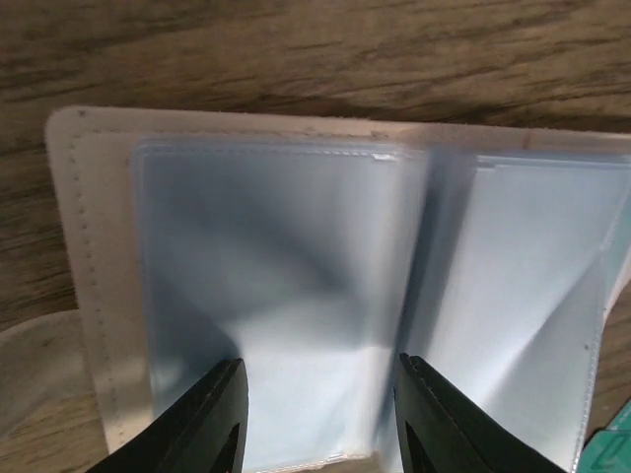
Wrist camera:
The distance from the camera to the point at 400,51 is 8 cm.
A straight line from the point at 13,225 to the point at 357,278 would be 7 cm long.
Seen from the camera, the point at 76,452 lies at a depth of 10 cm.
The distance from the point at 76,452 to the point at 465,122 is 13 cm.
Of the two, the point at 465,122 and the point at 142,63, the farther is the point at 465,122.
